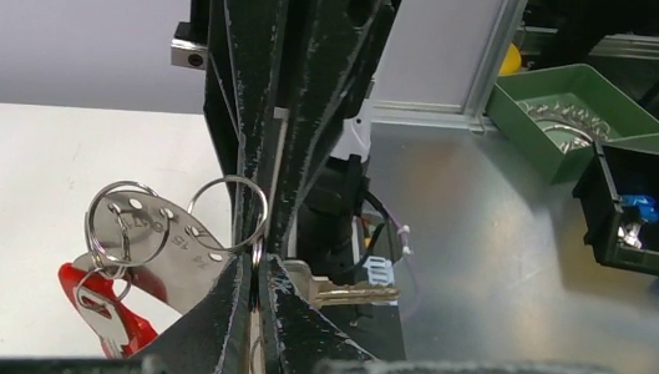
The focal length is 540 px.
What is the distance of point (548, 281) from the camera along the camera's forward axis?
2.253 feet

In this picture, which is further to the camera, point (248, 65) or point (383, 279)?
point (383, 279)

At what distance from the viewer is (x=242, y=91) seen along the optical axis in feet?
0.496

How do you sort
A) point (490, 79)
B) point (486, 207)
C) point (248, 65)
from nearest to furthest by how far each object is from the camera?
point (248, 65), point (486, 207), point (490, 79)

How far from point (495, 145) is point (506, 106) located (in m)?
0.061

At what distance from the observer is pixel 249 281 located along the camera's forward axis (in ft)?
0.397

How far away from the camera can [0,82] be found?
82.8cm

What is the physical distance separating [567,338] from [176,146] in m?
0.559

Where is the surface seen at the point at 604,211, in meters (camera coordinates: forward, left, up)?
(0.701, -0.333, -0.030)

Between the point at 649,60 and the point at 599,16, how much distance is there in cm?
60.2

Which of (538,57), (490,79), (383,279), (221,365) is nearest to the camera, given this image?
(221,365)

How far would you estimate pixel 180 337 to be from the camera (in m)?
0.085

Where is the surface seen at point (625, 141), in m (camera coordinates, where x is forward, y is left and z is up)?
(0.805, -0.410, 0.063)

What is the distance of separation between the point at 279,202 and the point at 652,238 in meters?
0.738

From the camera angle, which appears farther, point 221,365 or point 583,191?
point 583,191

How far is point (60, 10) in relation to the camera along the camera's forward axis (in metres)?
0.754

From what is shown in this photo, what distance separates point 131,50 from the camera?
80.3 centimetres

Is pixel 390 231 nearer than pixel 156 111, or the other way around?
pixel 390 231

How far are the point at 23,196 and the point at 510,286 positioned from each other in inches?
24.71

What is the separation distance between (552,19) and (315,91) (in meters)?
2.448

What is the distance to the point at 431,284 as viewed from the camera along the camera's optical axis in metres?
0.657

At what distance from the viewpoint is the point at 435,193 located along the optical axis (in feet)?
2.539

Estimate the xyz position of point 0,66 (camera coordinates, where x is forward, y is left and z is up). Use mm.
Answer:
(810, 527, 194)
